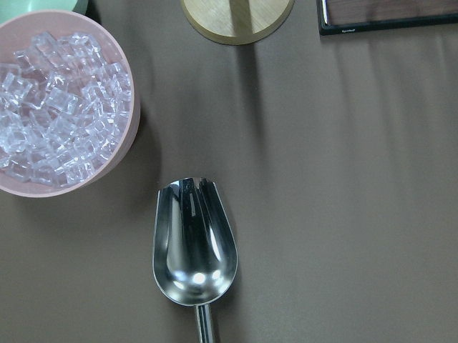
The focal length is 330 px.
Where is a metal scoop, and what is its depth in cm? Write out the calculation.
Pixel: (195, 250)
Endpoints: (152, 260), (237, 260)
Size in pixels = 237 − 152 = 85 px
Physical size ≈ 9.7 cm
Distance from the camera = focal length × physical size ÷ size in pixels = 330 × 9.7 ÷ 85 = 37.7 cm
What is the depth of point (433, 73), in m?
0.401
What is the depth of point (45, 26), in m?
0.369
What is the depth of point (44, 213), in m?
0.433
